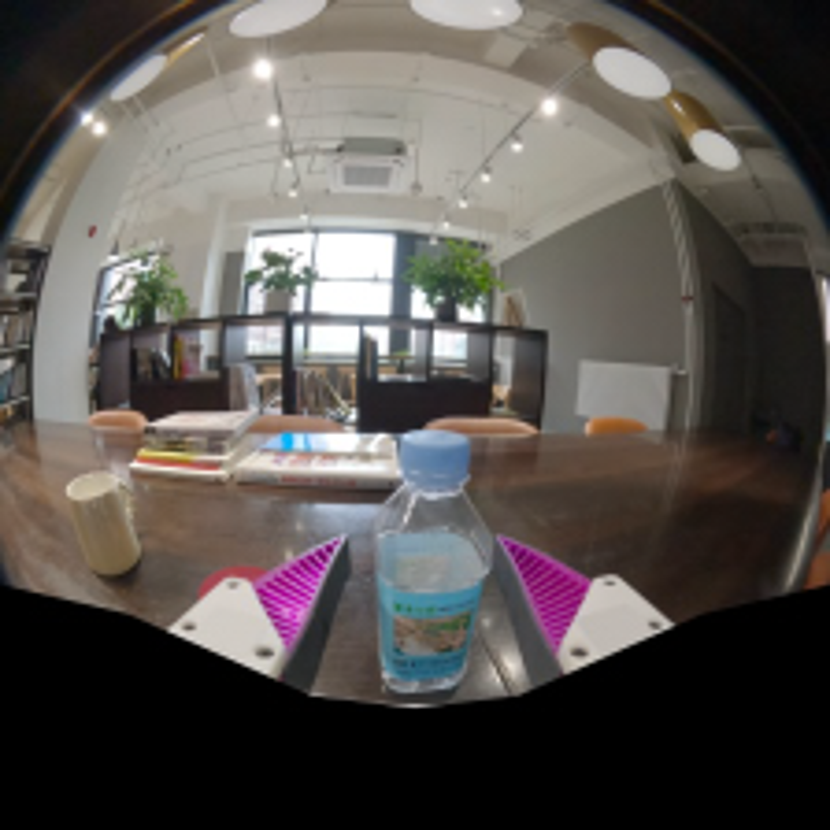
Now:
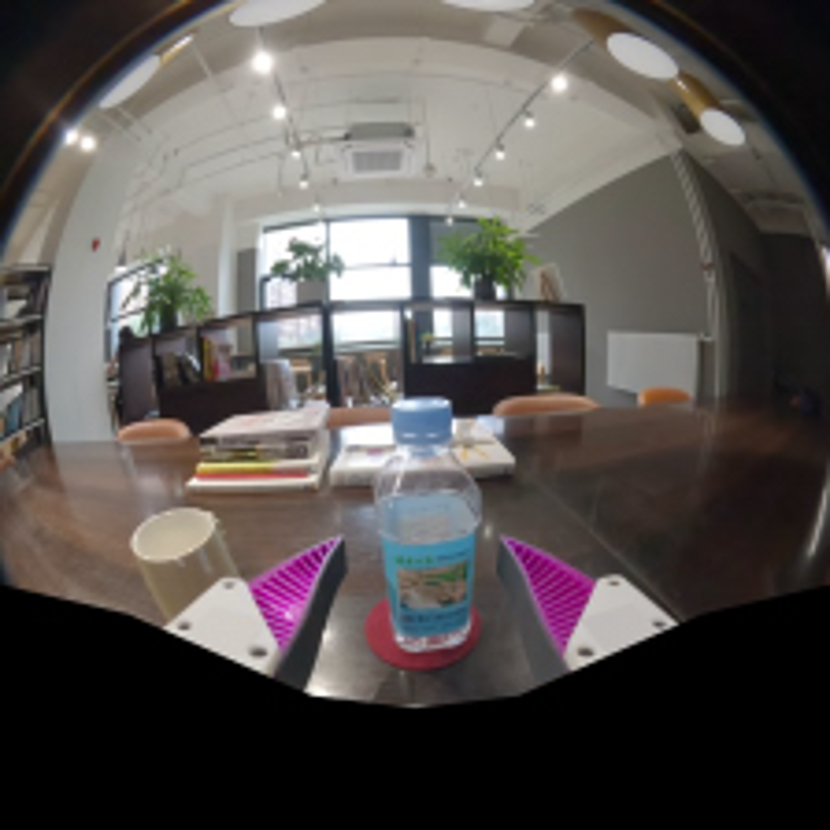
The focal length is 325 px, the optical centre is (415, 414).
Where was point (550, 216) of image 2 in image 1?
[534, 243]
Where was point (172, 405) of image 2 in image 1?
[142, 398]
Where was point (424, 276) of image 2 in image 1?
[405, 293]
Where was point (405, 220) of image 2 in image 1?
[392, 236]
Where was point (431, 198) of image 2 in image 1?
[418, 216]
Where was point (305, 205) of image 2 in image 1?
[294, 213]
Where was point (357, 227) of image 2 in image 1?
[344, 240]
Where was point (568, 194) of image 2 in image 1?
[555, 221]
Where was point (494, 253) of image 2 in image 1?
[459, 276]
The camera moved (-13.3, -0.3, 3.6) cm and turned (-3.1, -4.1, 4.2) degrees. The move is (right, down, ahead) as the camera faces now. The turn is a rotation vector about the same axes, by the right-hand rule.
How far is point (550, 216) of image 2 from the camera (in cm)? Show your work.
In image 1: (534, 243)
Lens distortion: too large to triangulate
Depth by eye ≈ 437.5 cm
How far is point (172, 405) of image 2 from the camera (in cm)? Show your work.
In image 1: (142, 398)
Lens distortion: too large to triangulate
Depth by eye ≈ 149.8 cm
